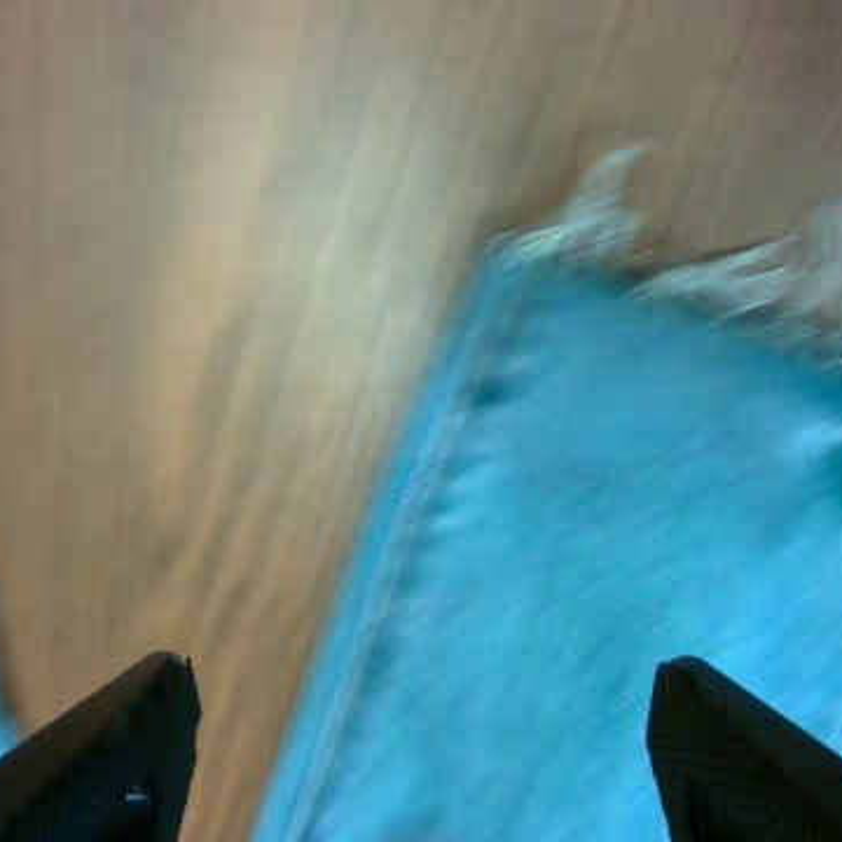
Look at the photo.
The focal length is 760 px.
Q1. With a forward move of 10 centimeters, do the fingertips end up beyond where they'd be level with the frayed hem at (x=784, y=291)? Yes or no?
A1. Yes.

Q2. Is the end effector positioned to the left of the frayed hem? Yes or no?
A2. Yes.

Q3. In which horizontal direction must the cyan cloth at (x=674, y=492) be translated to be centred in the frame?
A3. Left.

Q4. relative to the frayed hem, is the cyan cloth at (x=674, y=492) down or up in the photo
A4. Down.

